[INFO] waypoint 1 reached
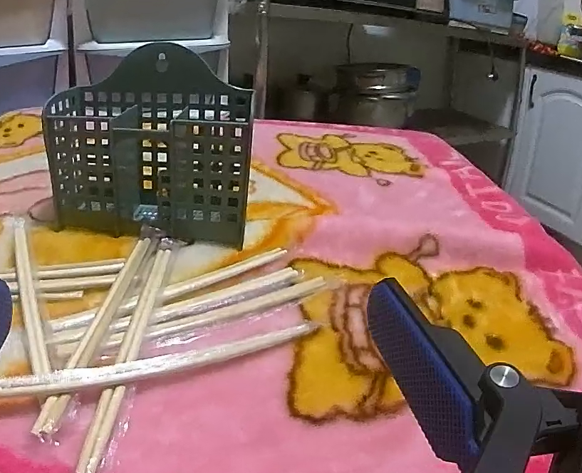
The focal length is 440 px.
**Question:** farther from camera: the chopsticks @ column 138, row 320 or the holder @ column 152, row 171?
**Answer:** The holder.

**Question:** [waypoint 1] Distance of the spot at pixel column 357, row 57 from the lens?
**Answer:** 58.6 in.

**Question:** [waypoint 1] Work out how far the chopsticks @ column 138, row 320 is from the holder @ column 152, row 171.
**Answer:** 6.0 in.

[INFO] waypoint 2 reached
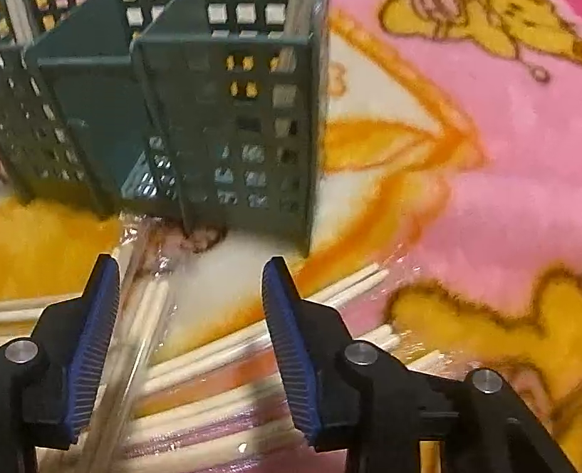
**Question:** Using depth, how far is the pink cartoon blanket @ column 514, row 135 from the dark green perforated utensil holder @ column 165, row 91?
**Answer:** 8.4 in.

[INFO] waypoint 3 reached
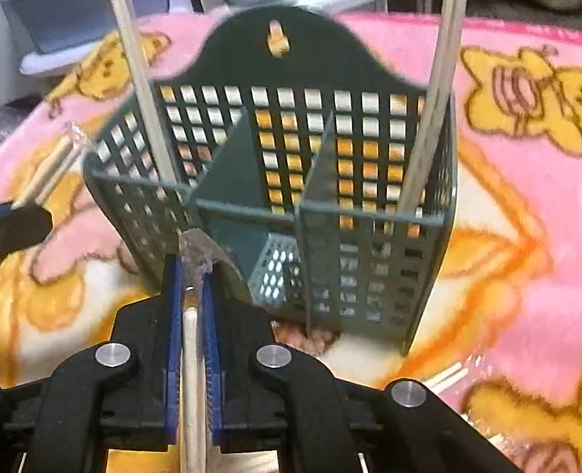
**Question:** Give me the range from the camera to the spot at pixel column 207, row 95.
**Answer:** 9.4 in.

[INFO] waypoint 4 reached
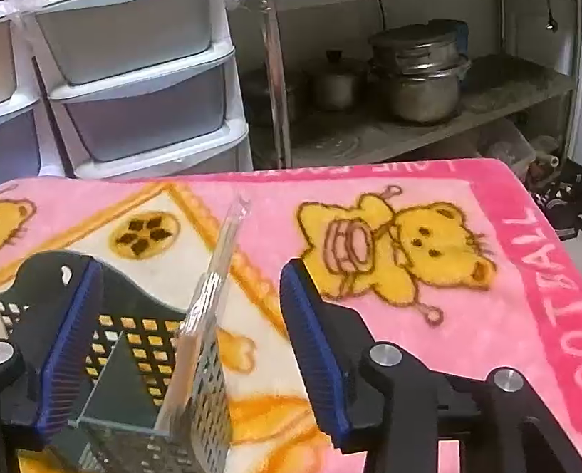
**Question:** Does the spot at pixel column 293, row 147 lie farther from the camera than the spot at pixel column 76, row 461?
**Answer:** Yes.

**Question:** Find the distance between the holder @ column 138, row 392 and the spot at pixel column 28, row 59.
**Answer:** 25.3 in.

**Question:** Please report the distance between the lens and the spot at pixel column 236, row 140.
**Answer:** 31.8 in.

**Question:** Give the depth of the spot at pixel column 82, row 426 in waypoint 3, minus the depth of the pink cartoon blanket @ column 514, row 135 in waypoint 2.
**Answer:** -7.2 in.

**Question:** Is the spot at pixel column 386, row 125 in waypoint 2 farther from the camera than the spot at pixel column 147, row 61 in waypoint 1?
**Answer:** No.

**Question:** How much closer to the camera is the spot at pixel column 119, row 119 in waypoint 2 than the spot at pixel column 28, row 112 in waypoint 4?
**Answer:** 19.0 in.

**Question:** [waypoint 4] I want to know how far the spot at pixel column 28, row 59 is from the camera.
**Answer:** 24.3 in.

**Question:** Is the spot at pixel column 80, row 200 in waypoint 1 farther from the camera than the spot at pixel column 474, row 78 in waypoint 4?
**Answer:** No.

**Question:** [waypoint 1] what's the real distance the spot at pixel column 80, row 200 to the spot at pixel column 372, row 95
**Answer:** 38.2 in.

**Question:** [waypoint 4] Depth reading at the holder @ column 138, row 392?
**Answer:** 10.7 in.

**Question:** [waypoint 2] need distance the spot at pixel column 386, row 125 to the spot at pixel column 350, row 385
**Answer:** 7.8 in.

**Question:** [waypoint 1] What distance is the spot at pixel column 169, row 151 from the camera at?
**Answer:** 13.0 in.

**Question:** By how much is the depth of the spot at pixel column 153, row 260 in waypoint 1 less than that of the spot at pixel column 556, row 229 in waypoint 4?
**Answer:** 37.6 in.

